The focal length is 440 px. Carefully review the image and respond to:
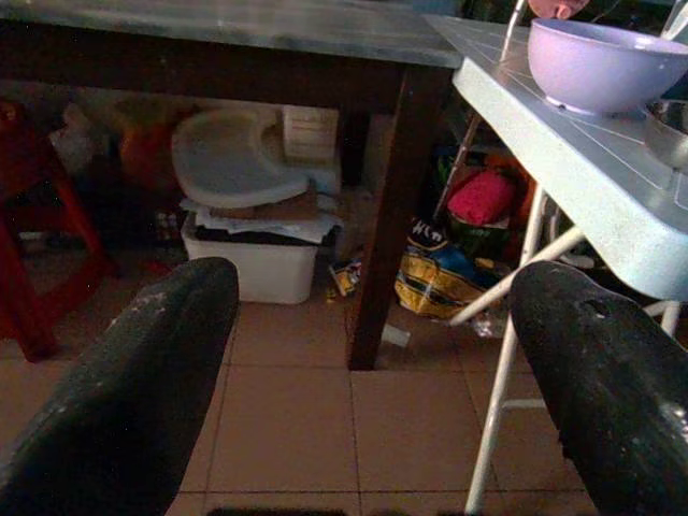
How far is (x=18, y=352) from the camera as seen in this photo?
36.89 inches

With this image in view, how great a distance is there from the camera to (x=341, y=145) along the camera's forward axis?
115.5 cm

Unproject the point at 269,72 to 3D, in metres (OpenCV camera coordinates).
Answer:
(-0.104, -0.244, 0.577)

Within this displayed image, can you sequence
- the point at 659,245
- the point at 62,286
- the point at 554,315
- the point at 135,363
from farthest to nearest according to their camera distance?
the point at 62,286 → the point at 659,245 → the point at 554,315 → the point at 135,363

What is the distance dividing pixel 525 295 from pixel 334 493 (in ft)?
2.783

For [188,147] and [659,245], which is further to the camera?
[188,147]

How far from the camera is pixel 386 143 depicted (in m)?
0.683

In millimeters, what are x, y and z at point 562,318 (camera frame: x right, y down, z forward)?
(40, 11, 80)

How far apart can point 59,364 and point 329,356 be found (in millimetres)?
584

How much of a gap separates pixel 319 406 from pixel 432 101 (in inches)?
25.87

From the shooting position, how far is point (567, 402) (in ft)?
0.245

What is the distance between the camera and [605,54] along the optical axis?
1.170ft

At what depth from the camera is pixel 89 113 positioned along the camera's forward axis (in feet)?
3.610

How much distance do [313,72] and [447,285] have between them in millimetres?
594

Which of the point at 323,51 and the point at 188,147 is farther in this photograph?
the point at 188,147

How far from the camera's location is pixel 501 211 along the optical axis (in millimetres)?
1125

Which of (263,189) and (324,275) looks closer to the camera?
(263,189)

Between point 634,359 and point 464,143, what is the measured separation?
3.372 ft

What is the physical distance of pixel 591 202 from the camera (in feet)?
1.007

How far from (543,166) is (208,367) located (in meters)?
0.360

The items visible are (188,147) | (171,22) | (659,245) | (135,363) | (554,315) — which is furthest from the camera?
(188,147)

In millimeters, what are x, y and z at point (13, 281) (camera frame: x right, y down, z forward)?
(-633, 47, 821)

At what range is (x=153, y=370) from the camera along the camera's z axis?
0.062 m
